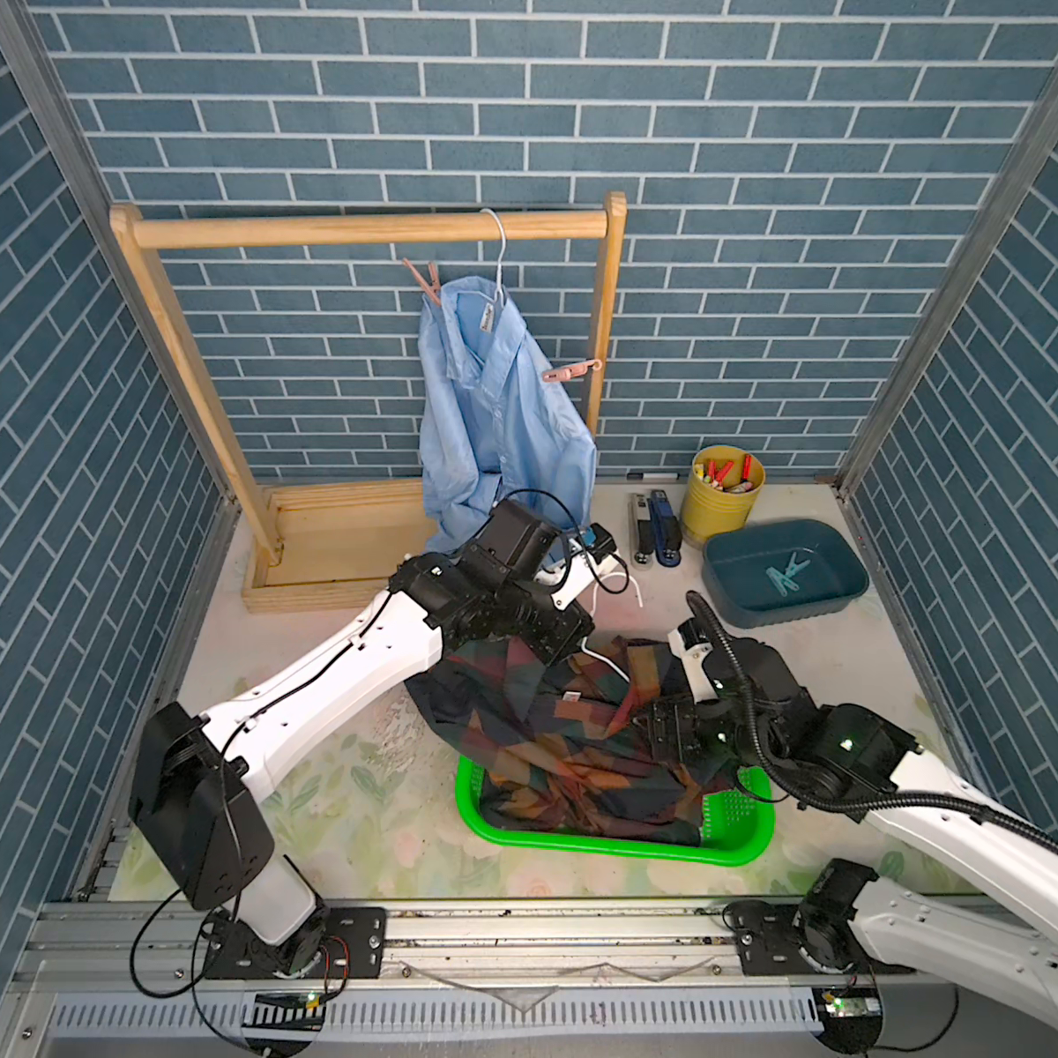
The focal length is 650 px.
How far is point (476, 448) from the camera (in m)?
1.027
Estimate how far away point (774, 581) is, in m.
1.081
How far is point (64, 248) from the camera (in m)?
0.821
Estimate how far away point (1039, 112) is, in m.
0.786
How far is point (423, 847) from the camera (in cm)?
82.5
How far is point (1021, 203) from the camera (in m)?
0.851
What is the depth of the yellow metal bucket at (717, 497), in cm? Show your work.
Edge pixels: (696, 548), (738, 446)
Real size: about 18.1 cm
Size in the image = sqrt((738 - 696)^2 + (548 - 446)^2) = 110 px
Depth = focal length * real size / size in the image = 650 * 18.1 / 110 = 107.0 cm
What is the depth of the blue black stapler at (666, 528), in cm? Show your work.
Edge pixels: (659, 489), (673, 567)
Real size: about 14.3 cm
Size in the image = sqrt((673 - 659)^2 + (567 - 489)^2) = 79 px
Depth = focal length * real size / size in the image = 650 * 14.3 / 79 = 117.7 cm
